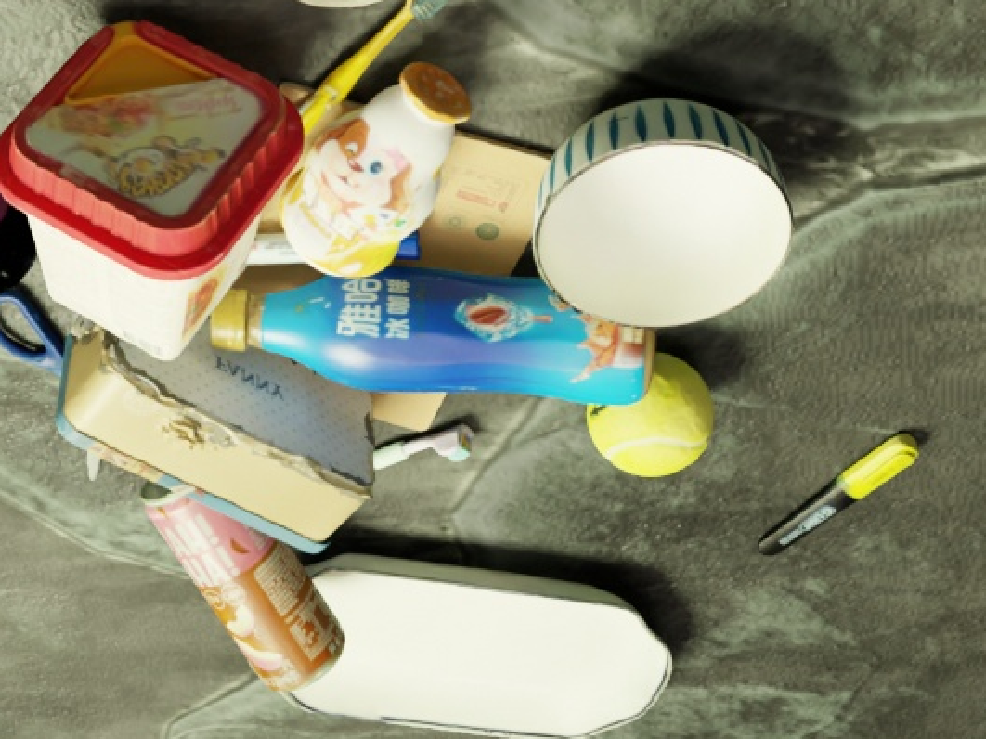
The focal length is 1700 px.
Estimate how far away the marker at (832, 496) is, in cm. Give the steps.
Edge pixels: (759, 551), (918, 438)
Real span across the line of sight ≈ 11.1 cm
Span in pixels = √((918 - 759)² + (551 - 438)²) = 195 px
Depth = focal length × real span / span in pixels = 1700 × 11.1 / 195 = 96.8 cm
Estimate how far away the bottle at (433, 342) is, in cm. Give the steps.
Edge pixels: (212, 322), (654, 348)
Real span across the line of sight ≈ 22.3 cm
Span in pixels = √((654 - 212)² + (348 - 322)²) = 443 px
Depth = focal length × real span / span in pixels = 1700 × 22.3 / 443 = 85.6 cm
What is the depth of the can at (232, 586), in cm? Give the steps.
Edge pixels: (149, 484), (294, 691)
Real span across the line of sight ≈ 14.7 cm
Span in pixels = √((294 - 149)² + (691 - 484)²) = 253 px
Depth = focal length × real span / span in pixels = 1700 × 14.7 / 253 = 98.8 cm
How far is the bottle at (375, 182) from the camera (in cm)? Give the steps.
Edge pixels: (454, 77), (306, 262)
Real span across the line of sight ≈ 11.0 cm
Span in pixels = √((454 - 306)² + (262 - 77)²) = 237 px
Depth = focal length × real span / span in pixels = 1700 × 11.0 / 237 = 78.9 cm
